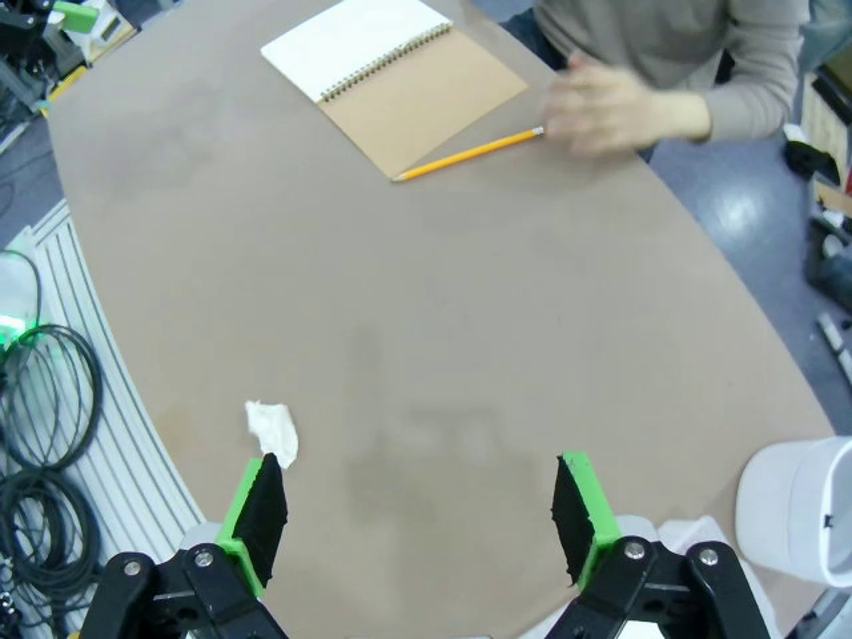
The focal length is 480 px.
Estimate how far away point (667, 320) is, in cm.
44.8
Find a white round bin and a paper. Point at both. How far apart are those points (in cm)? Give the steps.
White round bin: at (794, 495), depth ≈ 31.0 cm
Paper: at (270, 422), depth ≈ 42.6 cm
Offset in the image plane ≈ 46.1 cm
Depth offset = 42.6 - 31.0 = 11.6 cm
Total distance = √(offset in the image plane² + depth offset²) = √(46.1² + 11.6²) = 47.5 cm
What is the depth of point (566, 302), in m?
0.45
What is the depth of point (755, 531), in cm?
35.8
